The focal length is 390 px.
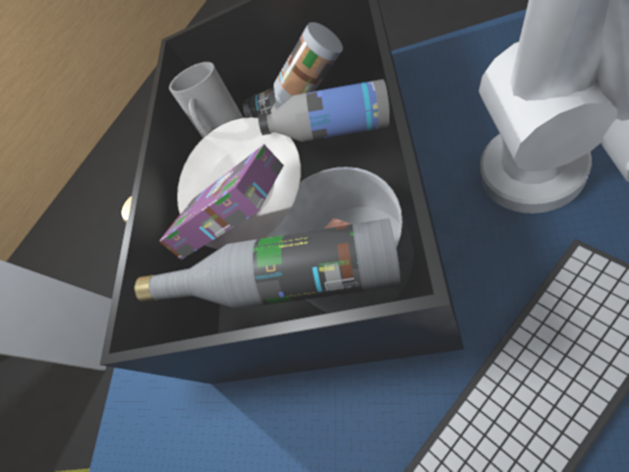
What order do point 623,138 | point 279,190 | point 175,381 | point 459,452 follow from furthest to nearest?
point 175,381
point 279,190
point 459,452
point 623,138

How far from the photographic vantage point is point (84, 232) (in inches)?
94.96

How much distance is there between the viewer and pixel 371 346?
0.463 m

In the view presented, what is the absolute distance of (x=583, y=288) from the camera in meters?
0.479

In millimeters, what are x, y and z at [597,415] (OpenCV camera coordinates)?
(311, 197, 426)

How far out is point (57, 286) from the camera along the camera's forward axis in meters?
1.717

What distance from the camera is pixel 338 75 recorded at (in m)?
0.824

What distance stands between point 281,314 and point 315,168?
0.934 ft

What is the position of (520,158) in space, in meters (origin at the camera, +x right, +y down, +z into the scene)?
(0.240, -0.090, 0.451)

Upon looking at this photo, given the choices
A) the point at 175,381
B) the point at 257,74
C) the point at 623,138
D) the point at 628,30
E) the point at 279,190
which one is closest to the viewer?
the point at 628,30

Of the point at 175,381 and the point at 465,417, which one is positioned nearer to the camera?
the point at 465,417

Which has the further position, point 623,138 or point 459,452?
point 459,452

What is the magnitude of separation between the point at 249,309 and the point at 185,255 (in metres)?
0.180

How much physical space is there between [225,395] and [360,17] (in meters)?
0.703

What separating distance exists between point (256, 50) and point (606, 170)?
0.630m

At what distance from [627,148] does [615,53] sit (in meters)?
0.109

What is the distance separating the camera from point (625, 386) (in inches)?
16.81

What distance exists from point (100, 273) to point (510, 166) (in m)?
2.241

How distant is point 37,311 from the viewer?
1.624m

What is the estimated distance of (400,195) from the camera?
64.9 centimetres

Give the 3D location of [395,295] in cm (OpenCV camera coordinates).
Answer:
(11.9, 8.8, 57.1)

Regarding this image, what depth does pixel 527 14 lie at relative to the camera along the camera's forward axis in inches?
14.54

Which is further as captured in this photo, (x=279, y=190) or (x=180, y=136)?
(x=180, y=136)
